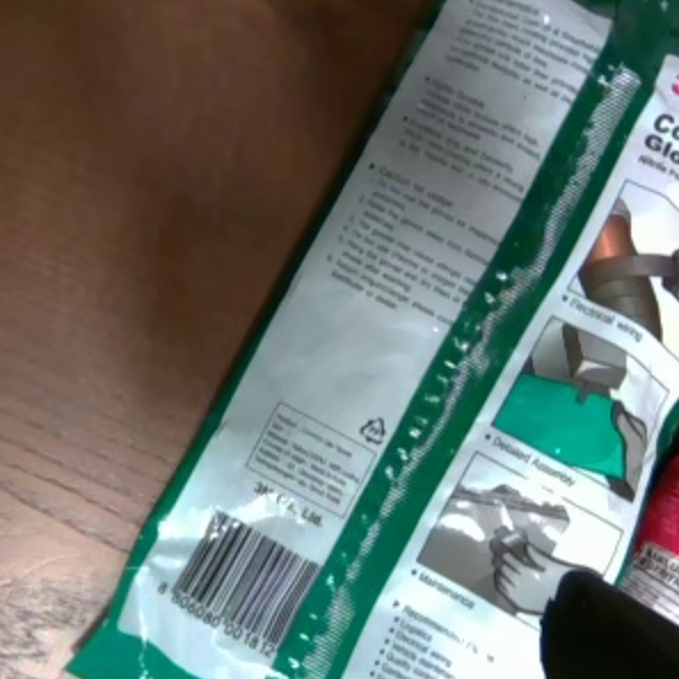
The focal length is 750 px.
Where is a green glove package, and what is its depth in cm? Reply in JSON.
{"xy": [584, 172], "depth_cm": 22.8}
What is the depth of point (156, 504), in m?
0.236
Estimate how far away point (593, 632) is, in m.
0.083
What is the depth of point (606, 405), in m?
0.224
